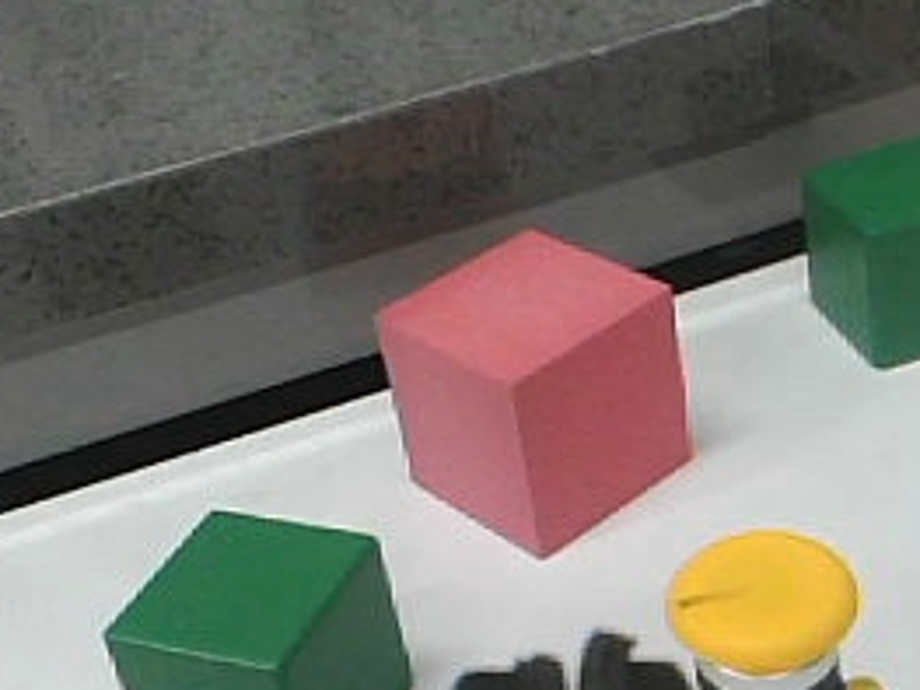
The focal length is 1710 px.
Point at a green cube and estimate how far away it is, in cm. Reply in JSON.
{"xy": [257, 653], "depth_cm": 38.4}
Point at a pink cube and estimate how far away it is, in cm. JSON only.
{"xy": [536, 355], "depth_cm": 44.9}
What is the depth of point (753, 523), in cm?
47.4
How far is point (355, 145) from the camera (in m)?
0.51
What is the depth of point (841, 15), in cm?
54.3
